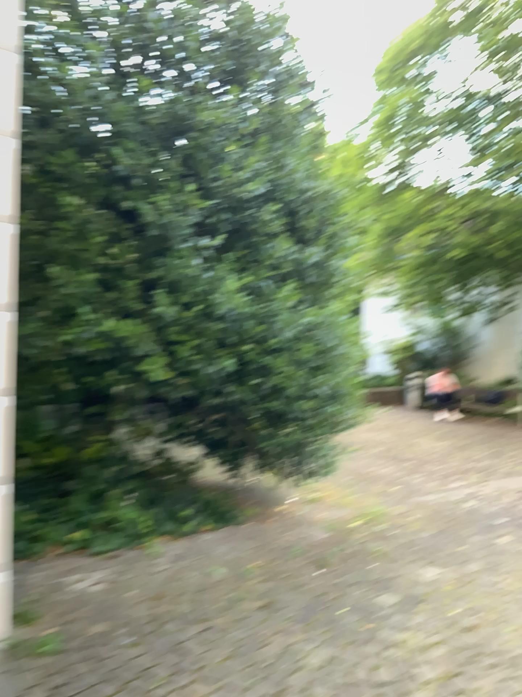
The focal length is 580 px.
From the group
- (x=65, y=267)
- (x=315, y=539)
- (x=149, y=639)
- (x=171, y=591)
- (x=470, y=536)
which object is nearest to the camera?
(x=149, y=639)

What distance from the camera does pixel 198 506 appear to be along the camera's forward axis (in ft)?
14.9

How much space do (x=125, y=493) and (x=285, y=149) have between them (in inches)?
108

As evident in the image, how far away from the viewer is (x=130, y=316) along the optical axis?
345 centimetres

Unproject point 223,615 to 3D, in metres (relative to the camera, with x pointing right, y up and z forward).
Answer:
(-0.18, -1.36, 2.88)

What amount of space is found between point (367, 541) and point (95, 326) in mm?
2427

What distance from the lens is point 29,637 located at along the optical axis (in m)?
2.57

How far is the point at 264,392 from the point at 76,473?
1.53 m

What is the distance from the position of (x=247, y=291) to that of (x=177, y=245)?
0.67m

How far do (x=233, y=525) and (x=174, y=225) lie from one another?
2.33 m

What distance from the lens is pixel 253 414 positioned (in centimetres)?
398

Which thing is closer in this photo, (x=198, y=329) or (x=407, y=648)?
(x=407, y=648)

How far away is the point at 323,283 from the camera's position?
4.30 meters

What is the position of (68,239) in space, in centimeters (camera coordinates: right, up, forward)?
(-112, 59, 339)

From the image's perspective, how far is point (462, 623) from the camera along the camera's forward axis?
2971mm

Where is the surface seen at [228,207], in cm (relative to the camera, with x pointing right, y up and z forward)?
(-20, 86, 376)

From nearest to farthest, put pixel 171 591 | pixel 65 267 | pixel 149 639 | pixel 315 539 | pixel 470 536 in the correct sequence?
pixel 149 639, pixel 171 591, pixel 65 267, pixel 315 539, pixel 470 536

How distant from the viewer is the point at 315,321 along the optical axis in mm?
4016

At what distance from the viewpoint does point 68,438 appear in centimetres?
429

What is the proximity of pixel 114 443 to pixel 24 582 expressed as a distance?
1452 millimetres

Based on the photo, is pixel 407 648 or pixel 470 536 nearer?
pixel 407 648

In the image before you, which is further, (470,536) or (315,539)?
(470,536)

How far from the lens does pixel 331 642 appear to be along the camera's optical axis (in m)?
2.67
